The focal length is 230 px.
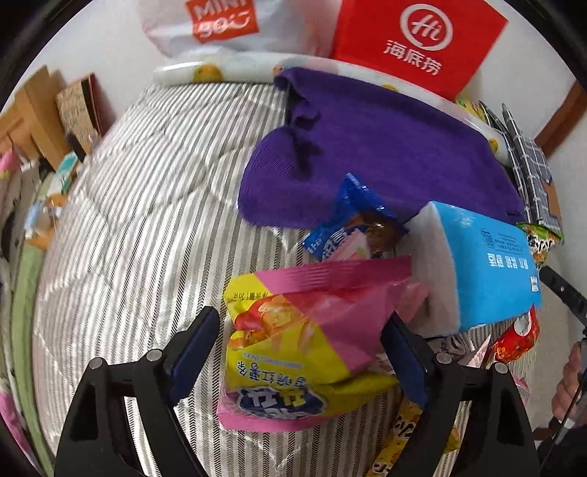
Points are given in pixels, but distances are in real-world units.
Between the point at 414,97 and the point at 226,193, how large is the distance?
0.295m

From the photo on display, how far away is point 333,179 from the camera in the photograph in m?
0.185

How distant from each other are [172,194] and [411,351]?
0.194 metres

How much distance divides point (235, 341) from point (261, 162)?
110mm

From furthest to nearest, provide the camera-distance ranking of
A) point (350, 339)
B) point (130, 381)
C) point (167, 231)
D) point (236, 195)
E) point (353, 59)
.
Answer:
1. point (353, 59)
2. point (236, 195)
3. point (167, 231)
4. point (350, 339)
5. point (130, 381)

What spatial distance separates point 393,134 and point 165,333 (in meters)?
0.307

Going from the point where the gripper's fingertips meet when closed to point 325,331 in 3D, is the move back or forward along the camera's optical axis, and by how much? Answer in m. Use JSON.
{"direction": "back", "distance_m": 0.044}

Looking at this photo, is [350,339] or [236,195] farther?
[236,195]

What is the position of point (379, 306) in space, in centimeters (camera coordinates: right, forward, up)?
(3.5, 9.1, -2.4)

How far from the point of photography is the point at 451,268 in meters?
0.110

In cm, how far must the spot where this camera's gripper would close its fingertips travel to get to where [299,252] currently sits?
4.4

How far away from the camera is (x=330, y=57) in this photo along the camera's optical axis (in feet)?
0.879

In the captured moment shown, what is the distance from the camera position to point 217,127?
20.3 centimetres

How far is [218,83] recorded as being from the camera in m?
0.239

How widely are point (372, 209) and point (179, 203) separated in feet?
0.474

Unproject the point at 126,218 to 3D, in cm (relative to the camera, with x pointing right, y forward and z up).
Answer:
(-14.5, 14.9, 2.7)

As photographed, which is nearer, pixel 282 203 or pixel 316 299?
pixel 316 299

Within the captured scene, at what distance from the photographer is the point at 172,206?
0.159m

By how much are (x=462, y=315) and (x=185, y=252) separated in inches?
7.16

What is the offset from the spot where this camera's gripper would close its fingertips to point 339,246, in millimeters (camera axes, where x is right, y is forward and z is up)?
(25, 2, 37)

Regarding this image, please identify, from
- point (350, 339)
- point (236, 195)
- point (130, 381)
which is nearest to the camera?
point (130, 381)

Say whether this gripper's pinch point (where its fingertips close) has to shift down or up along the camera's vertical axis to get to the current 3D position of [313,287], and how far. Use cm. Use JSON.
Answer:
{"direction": "up", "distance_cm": 1.8}

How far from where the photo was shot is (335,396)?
3.67 inches

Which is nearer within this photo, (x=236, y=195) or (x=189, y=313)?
(x=189, y=313)

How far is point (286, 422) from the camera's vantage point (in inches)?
3.72

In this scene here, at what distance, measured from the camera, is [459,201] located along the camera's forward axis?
0.211 m

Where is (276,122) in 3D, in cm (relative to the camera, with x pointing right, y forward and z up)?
(-2.4, 21.5, 13.8)
